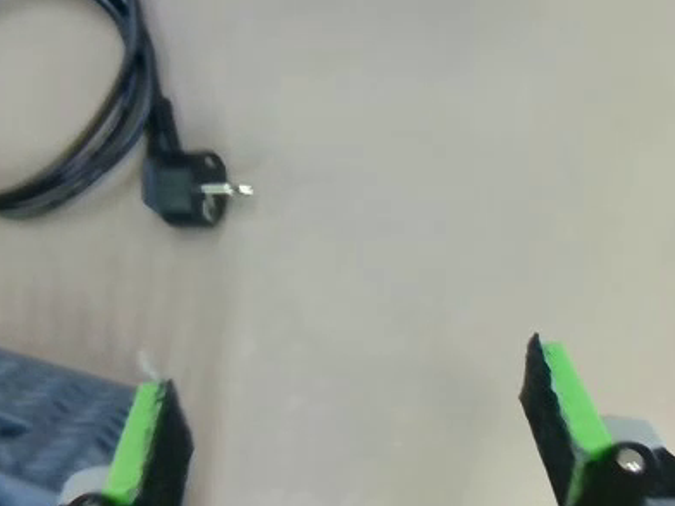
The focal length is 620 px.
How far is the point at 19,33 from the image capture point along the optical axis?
30.2cm

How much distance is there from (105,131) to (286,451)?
19.8cm

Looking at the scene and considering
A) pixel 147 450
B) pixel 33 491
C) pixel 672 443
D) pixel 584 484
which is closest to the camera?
pixel 584 484

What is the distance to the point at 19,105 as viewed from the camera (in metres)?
0.309

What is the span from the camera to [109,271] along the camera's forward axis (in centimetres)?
32.5

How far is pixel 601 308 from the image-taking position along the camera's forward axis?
0.320 meters

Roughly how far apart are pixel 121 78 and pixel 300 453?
0.222 m

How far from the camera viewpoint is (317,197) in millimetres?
313

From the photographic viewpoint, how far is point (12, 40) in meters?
0.303

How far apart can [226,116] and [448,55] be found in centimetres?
11.6

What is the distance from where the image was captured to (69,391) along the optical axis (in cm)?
31.0

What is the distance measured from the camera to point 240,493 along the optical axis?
0.348 metres

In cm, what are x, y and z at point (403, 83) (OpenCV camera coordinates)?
(3.3, -8.4, 30.1)

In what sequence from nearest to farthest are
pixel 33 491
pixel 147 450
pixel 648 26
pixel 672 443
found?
1. pixel 147 450
2. pixel 33 491
3. pixel 648 26
4. pixel 672 443

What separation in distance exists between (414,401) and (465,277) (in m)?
0.074

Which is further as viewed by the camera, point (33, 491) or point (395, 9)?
point (395, 9)

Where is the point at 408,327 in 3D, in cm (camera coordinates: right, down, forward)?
(3.7, 3.9, 32.5)

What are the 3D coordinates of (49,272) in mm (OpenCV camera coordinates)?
(-162, 12, 327)

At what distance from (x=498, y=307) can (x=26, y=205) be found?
25.6 centimetres

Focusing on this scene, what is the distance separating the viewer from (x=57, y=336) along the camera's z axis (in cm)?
33.4

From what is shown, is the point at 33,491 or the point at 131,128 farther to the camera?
the point at 131,128

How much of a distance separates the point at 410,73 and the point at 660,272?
176 millimetres
